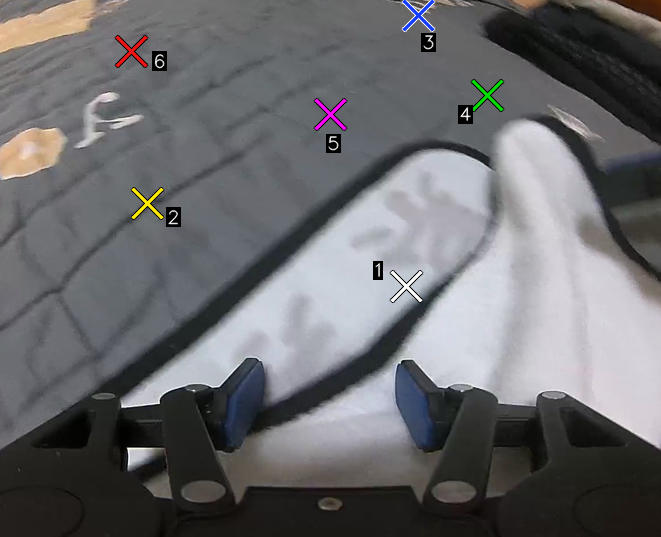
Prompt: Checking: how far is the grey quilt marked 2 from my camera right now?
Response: 219 millimeters

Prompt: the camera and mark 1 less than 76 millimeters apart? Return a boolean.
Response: false

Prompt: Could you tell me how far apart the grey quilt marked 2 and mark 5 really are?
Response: 138 millimeters

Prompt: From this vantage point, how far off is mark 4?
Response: 322 millimeters

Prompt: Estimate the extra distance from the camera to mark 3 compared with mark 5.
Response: 152 millimeters

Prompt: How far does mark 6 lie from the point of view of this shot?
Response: 349 millimeters

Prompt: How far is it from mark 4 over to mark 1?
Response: 233 millimeters

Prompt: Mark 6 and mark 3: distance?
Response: 322 millimeters

